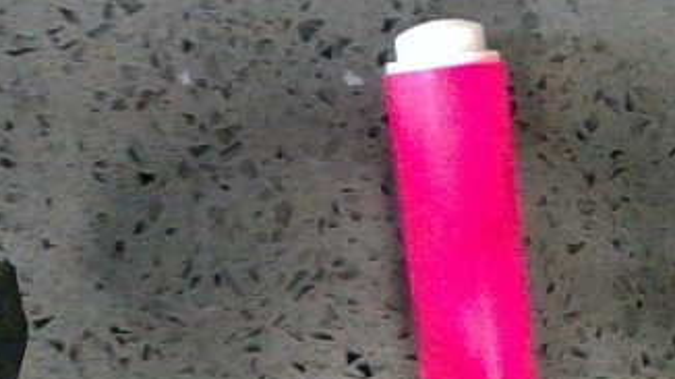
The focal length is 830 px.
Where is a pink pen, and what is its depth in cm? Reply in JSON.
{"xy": [450, 117], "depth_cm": 9.8}
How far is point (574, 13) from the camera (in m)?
0.111
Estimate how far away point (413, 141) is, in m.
0.100
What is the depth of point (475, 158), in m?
0.098
